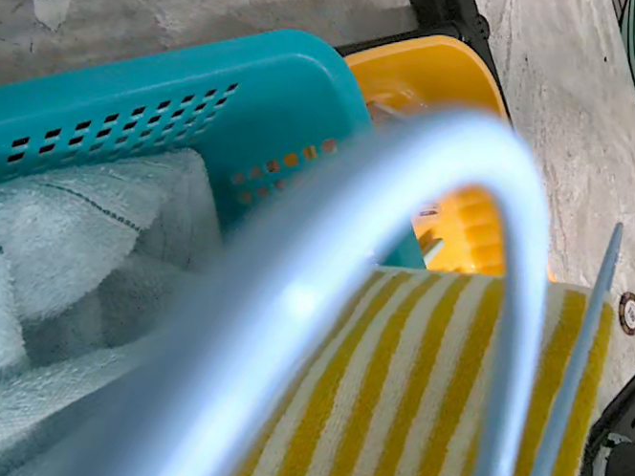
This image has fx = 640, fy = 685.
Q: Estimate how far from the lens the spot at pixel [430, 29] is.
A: ~45.7 cm.
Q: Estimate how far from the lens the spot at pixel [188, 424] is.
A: ~5.5 cm.
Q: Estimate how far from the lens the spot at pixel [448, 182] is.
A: ~6.2 cm.
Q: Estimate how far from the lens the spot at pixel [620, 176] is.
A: ~62.2 cm.
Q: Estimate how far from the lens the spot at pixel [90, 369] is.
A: ~24.9 cm.
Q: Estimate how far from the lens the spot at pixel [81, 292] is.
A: ~27.4 cm.
